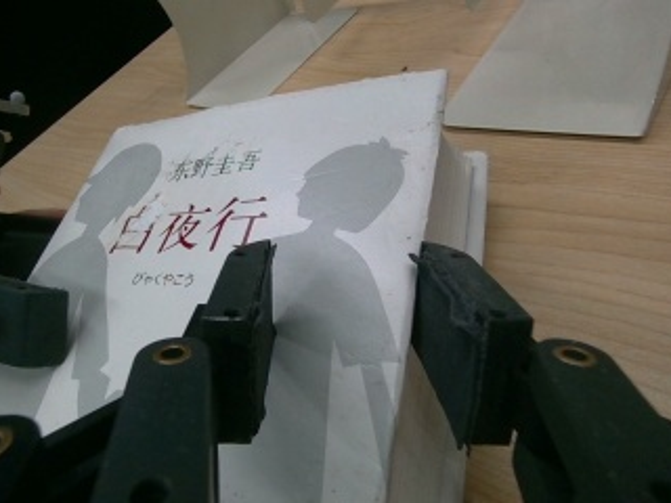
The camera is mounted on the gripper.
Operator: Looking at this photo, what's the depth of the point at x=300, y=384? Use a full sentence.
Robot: From the viewpoint of this photo, the point at x=300, y=384 is 8.8cm away.
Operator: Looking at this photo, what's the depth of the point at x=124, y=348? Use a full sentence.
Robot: From the viewpoint of this photo, the point at x=124, y=348 is 11.4cm away.
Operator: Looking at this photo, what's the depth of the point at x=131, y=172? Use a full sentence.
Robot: From the viewpoint of this photo, the point at x=131, y=172 is 18.1cm away.
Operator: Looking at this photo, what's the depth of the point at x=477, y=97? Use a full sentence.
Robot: From the viewpoint of this photo, the point at x=477, y=97 is 22.3cm away.
